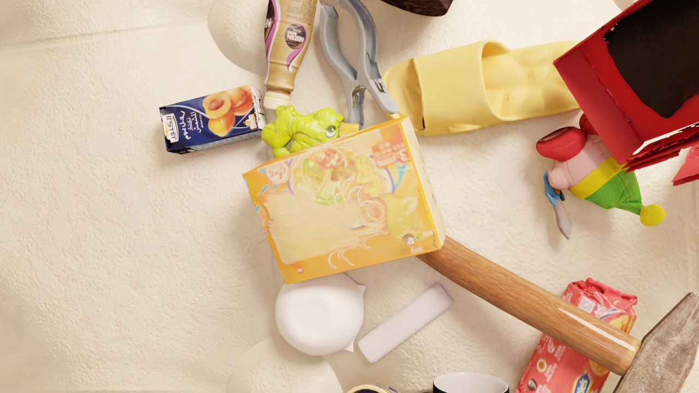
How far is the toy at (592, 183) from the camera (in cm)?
55.6
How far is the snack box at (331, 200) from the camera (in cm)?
58.2
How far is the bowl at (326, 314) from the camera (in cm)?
62.1
